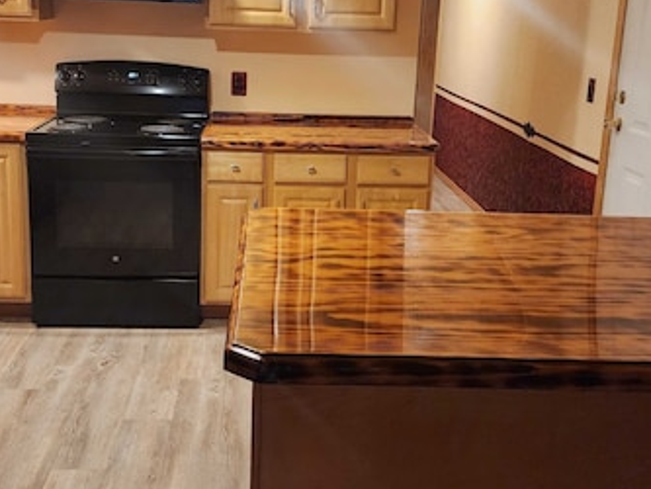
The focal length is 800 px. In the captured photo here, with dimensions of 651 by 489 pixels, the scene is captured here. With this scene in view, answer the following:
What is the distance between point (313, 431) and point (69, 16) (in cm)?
316

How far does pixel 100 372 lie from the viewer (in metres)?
3.19

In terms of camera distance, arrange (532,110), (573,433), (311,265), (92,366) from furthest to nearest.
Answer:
(532,110)
(92,366)
(311,265)
(573,433)

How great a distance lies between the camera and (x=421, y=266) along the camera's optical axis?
1471 millimetres

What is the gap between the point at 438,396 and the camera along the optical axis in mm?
1181

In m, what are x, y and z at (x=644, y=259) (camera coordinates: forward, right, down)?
(1.58, 0.61, 0.03)

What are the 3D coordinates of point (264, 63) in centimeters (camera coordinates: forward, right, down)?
(391, -30, -89)

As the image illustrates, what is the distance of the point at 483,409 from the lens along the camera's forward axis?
1195mm

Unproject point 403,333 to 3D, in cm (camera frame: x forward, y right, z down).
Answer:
(117, 11, 13)

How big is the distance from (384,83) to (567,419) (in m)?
2.94

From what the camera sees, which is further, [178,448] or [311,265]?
[178,448]

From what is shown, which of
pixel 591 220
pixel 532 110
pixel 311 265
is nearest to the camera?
pixel 311 265

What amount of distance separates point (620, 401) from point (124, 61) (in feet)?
10.4

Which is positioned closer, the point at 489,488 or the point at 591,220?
the point at 489,488

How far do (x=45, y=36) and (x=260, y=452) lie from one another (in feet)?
10.4

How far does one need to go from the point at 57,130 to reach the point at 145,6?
0.80 meters

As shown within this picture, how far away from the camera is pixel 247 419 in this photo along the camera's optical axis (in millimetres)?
2892

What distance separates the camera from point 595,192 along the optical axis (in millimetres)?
4086

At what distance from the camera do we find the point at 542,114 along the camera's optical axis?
15.7 feet

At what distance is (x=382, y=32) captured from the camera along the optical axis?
12.5 ft

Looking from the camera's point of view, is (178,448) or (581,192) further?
(581,192)

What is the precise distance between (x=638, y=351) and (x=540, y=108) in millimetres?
3903

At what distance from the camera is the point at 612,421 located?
1.22 m
